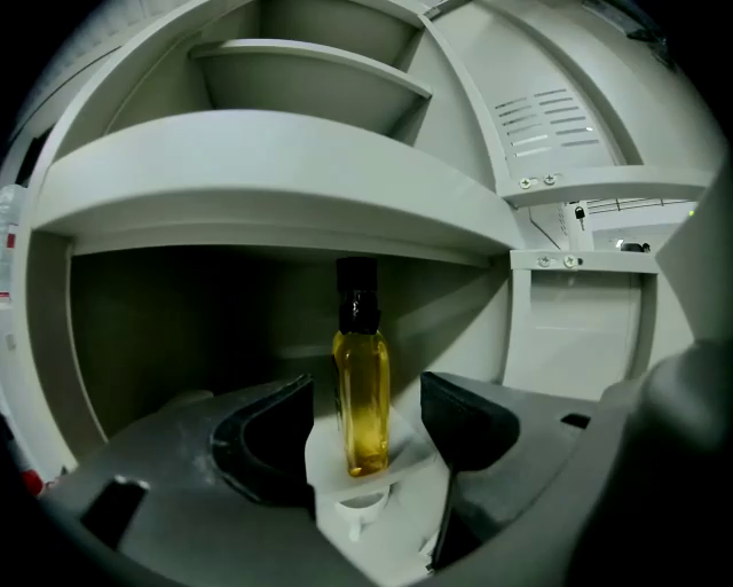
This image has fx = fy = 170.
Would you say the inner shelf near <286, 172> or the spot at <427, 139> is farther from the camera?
the spot at <427, 139>
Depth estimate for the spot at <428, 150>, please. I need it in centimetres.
approximately 17 cm
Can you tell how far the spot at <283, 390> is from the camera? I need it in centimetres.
approximately 7 cm
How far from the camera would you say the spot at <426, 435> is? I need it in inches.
approximately 7 in
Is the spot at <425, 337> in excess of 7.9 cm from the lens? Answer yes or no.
yes
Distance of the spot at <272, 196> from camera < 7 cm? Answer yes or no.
yes
